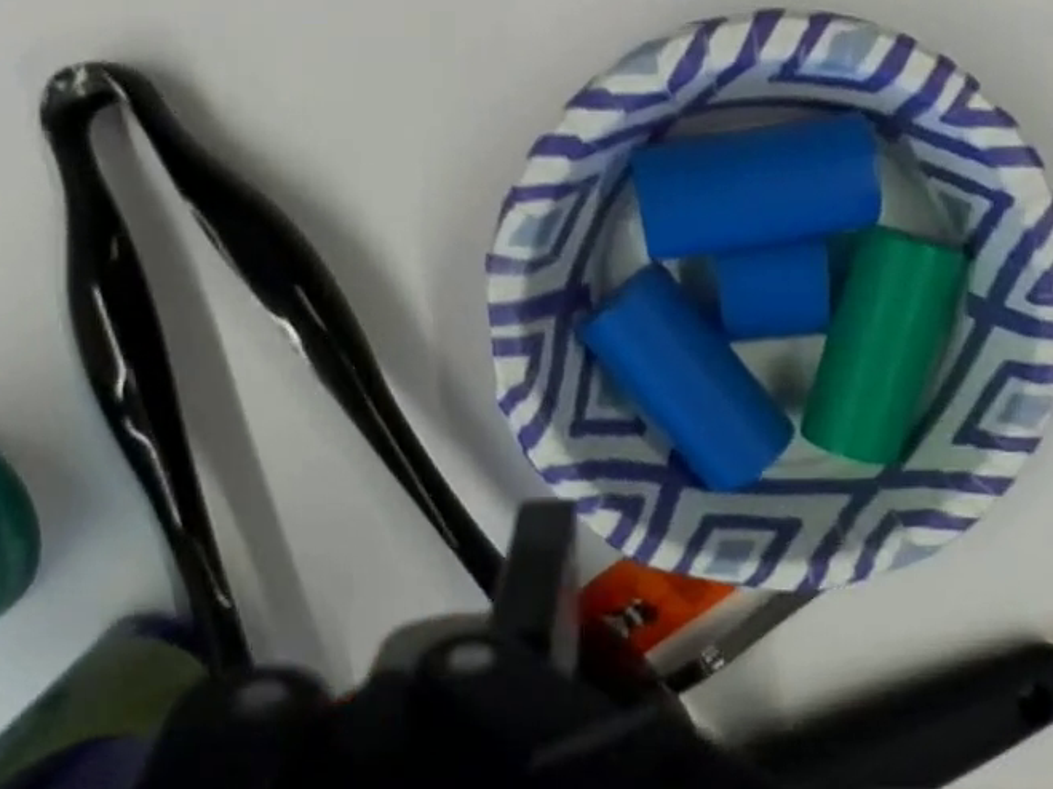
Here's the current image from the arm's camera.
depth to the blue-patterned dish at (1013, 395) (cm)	30.7
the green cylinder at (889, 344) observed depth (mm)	308
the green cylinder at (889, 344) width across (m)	0.031
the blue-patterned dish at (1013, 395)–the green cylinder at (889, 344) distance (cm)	3.5
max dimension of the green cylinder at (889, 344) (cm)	6.1
